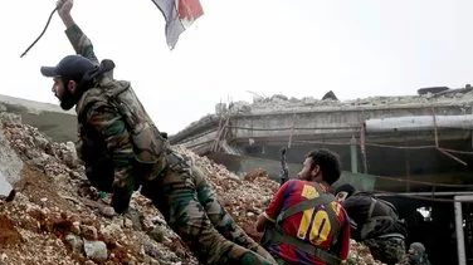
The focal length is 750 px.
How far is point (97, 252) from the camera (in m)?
4.383
